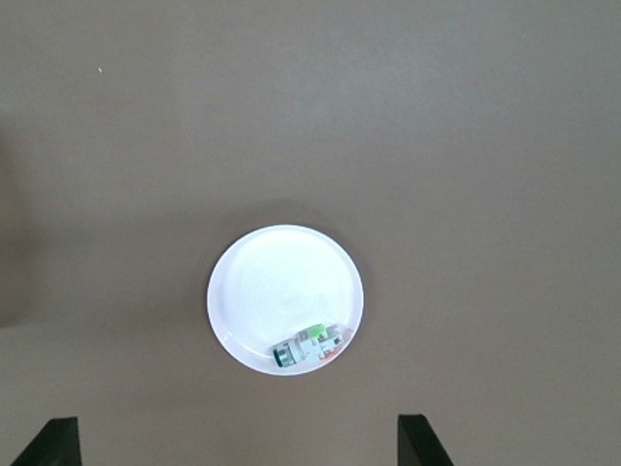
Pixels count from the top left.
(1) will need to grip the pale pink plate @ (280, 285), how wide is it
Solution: Approx. 7.3 inches.
